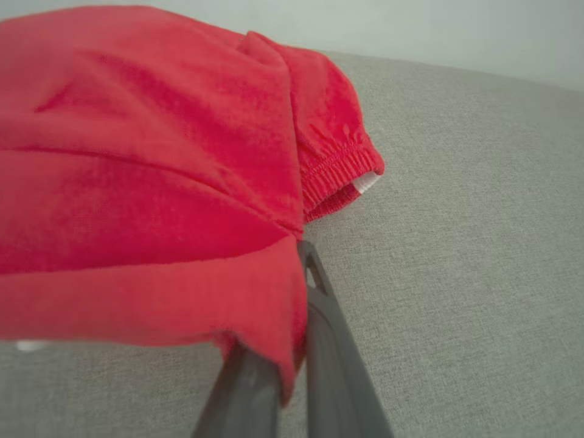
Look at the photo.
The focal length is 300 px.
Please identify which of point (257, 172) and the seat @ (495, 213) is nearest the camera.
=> point (257, 172)
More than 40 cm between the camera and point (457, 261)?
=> no
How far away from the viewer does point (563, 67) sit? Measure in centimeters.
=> 37.6 cm
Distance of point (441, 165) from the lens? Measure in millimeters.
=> 214 mm
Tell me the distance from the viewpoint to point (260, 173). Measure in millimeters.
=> 113 mm
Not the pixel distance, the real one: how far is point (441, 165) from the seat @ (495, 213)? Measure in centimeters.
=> 5.0 cm
